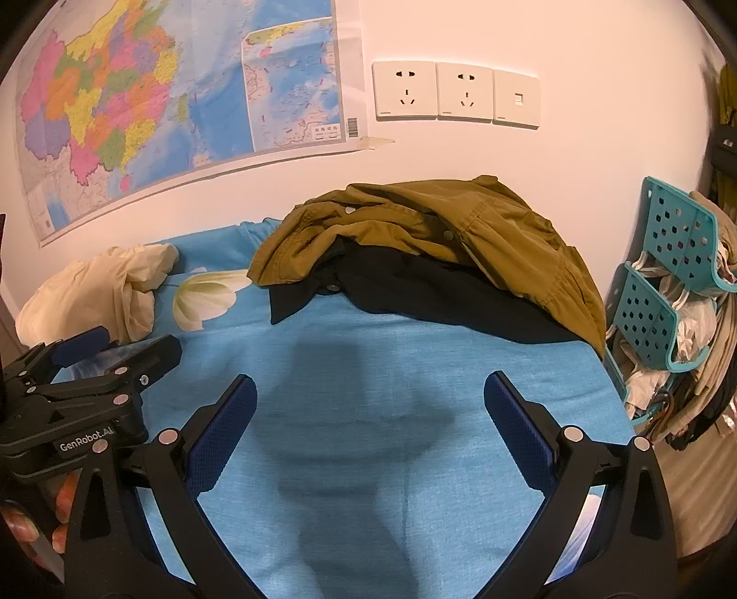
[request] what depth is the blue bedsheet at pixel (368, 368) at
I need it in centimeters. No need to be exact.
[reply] 24
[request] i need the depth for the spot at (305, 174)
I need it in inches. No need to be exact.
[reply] 15
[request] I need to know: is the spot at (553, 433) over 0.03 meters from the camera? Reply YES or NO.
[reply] YES
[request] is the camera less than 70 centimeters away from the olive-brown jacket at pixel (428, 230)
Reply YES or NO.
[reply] YES
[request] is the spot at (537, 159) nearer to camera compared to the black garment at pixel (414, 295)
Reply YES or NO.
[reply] NO
